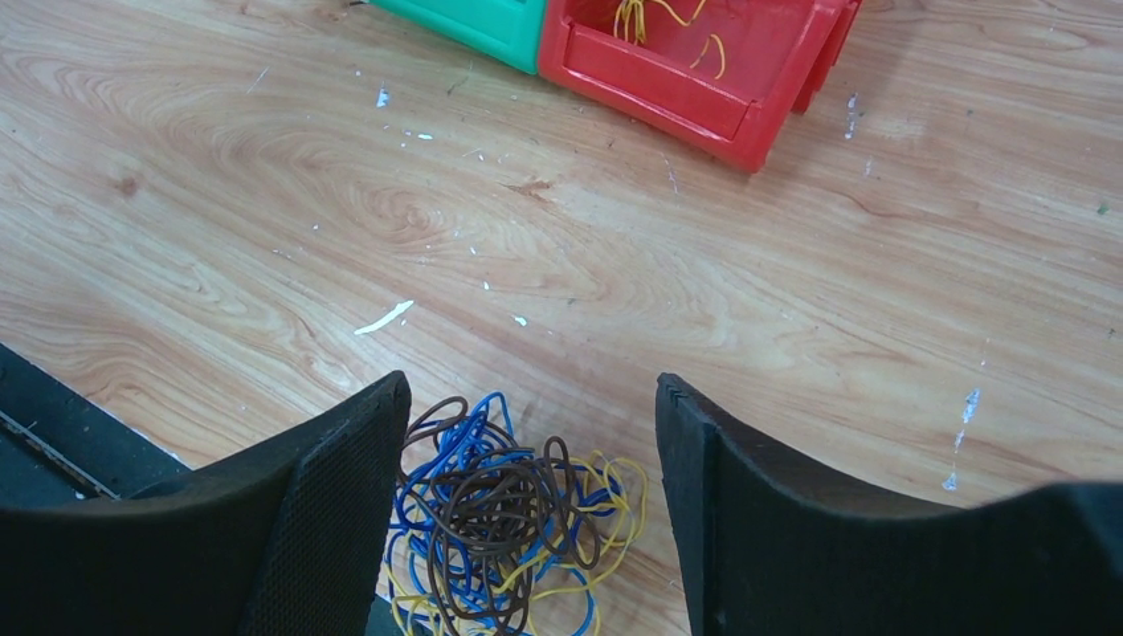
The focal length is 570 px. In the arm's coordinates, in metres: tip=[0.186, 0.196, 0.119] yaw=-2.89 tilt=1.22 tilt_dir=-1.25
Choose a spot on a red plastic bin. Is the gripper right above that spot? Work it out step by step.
Red plastic bin: pixel (723, 113)
Going straight down, the gripper lands at: (592, 442)
Offset right in the picture ≈ 0.066 m
Offset up in the picture ≈ 0.131 m
Picture right, in the arm's axes = (cos(yaw), sin(yaw)) = (cos(-2.89), sin(-2.89)) = (-0.969, -0.249)
Picture up, in the arm's axes = (-sin(yaw), cos(yaw)) = (0.249, -0.969)
Move = offset right · picture right + offset up · picture up = 0.066 · (-0.969, -0.249) + 0.131 · (0.249, -0.969) = (-0.031, -0.143) m
Target = tip + move = (0.186, 0.196) + (-0.031, -0.143) = (0.155, 0.053) m
Distance to move = √((-0.031)² + (-0.143)²) = 0.146 m
Lined up (within 0.02 m)? 0.146 ≥ 0.02, so no
